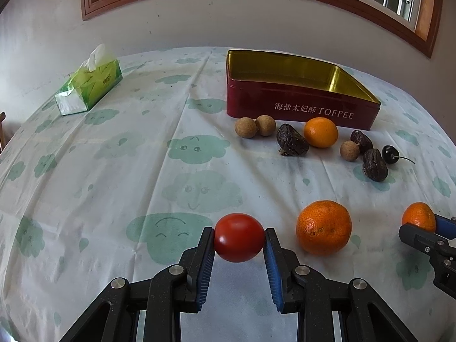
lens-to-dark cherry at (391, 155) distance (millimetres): 202
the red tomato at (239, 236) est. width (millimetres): 28
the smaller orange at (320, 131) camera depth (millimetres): 196
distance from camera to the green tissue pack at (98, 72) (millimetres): 260
